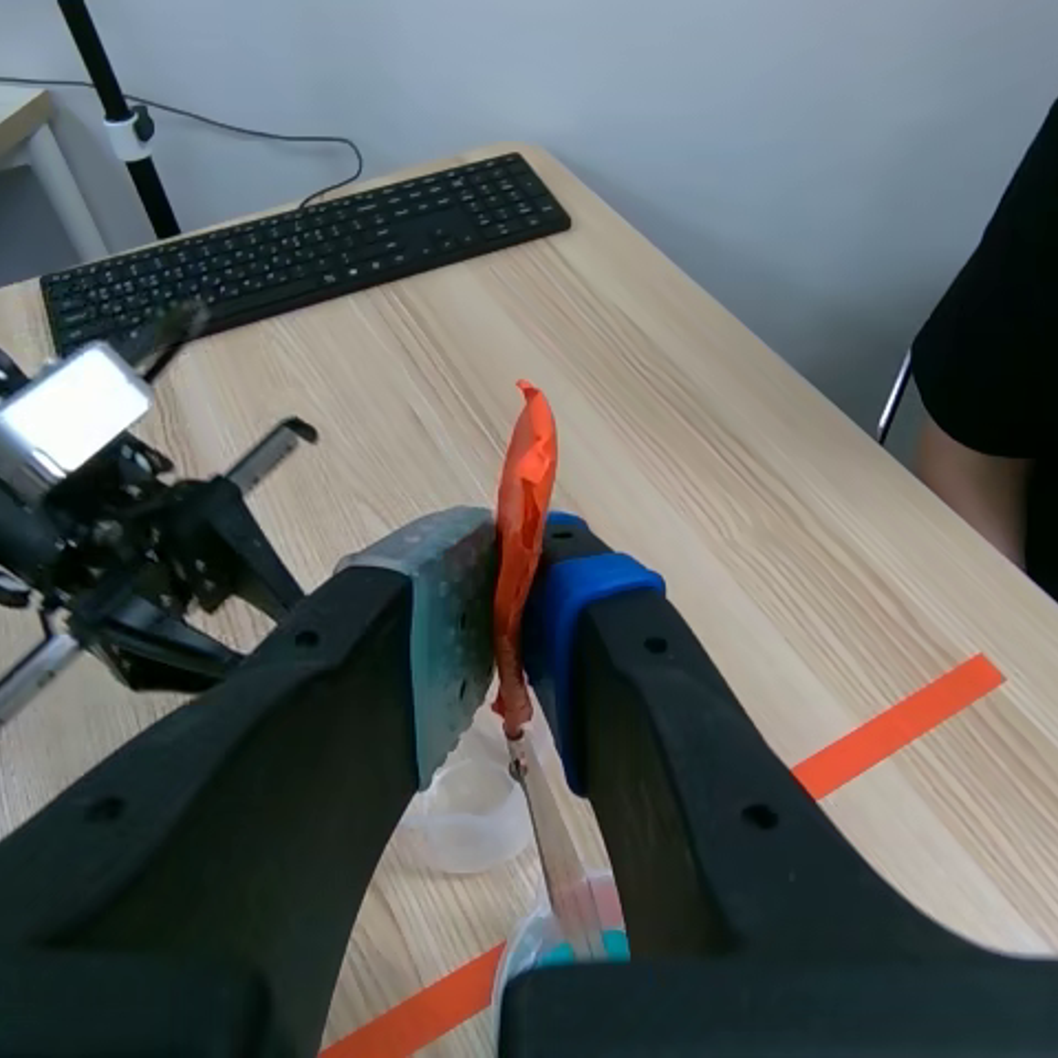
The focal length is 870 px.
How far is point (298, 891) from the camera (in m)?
0.081
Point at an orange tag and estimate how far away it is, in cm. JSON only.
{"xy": [530, 463], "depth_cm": 11.0}
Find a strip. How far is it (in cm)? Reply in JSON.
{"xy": [457, 997], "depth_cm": 37.6}
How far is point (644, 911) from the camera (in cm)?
8.1
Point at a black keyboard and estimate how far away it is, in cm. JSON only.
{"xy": [296, 258], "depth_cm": 70.1}
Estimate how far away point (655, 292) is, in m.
0.696
